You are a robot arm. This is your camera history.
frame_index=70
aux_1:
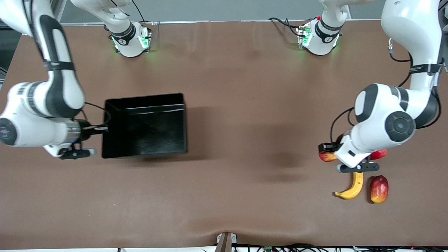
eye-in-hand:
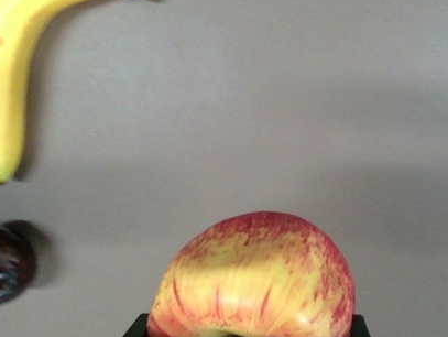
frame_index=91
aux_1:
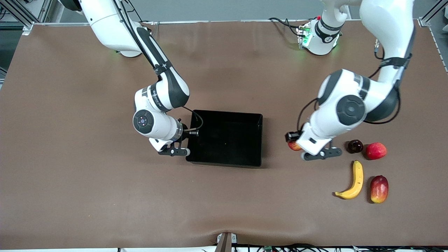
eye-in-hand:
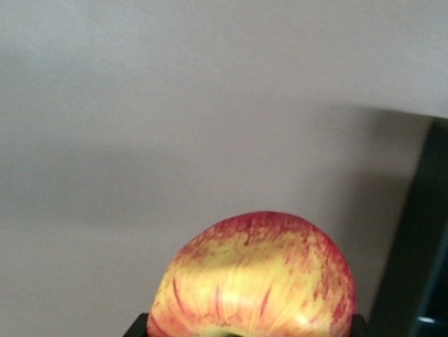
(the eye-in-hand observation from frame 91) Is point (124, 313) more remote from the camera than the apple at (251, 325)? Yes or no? Yes.
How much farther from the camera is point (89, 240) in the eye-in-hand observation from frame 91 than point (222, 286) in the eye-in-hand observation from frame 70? 268 millimetres.
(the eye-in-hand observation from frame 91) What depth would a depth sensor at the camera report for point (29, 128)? 370 millimetres.
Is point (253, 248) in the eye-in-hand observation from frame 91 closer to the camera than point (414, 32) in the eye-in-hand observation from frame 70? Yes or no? Yes.
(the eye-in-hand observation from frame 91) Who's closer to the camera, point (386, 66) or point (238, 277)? Point (238, 277).
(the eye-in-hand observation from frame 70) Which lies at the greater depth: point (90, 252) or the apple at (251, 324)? Point (90, 252).
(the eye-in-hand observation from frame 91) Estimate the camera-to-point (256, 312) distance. 117 millimetres.
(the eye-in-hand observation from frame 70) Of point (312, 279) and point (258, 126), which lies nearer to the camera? Point (312, 279).
